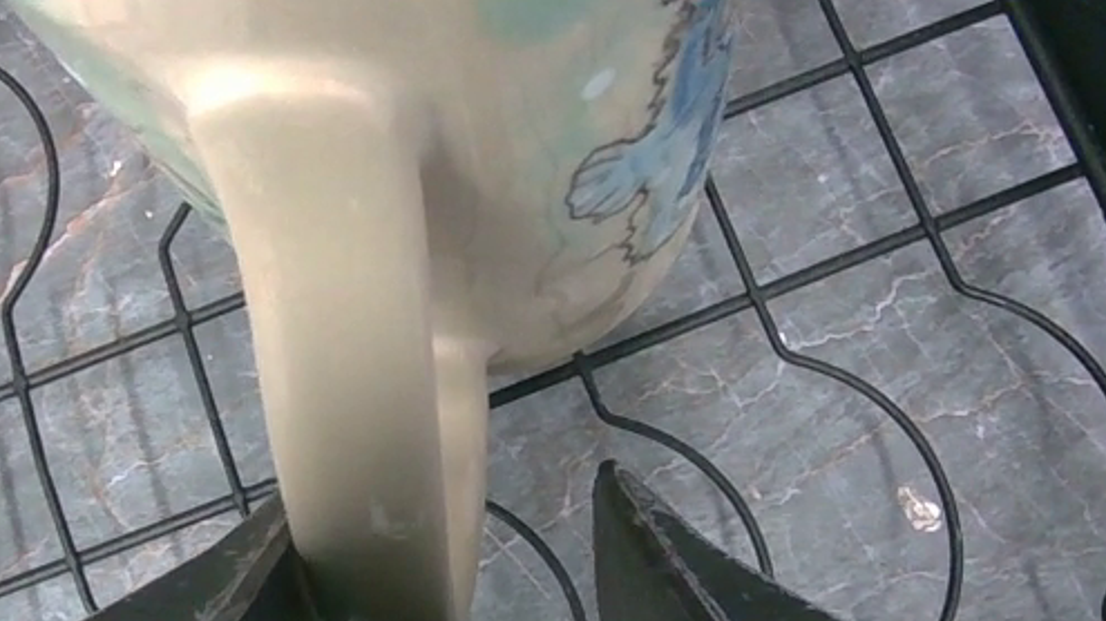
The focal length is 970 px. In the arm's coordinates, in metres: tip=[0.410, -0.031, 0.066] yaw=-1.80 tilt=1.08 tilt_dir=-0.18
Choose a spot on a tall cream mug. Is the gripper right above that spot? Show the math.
Tall cream mug: pixel (396, 30)
Spot straight below the gripper: (463, 489)
Error right in the picture ~ 0.002 m
Error up in the picture ~ 0.028 m
Picture right, in the arm's axes = (cos(yaw), sin(yaw)) = (cos(-1.80), sin(-1.80)) = (-0.227, -0.974)
Picture up, in the arm's axes = (-sin(yaw), cos(yaw)) = (0.974, -0.227)
Move = error right * picture right + error up * picture up = 0.002 * (-0.227, -0.974) + 0.028 * (0.974, -0.227) = (0.027, -0.008) m
Goal = tip + move = (0.410, -0.031) + (0.027, -0.008) = (0.437, -0.039) m
Length of the move = sqrt(0.027**2 + (-0.008)**2) = 0.028 m
Lined up (within 0.02 m)? 0.028 >= 0.02, so no
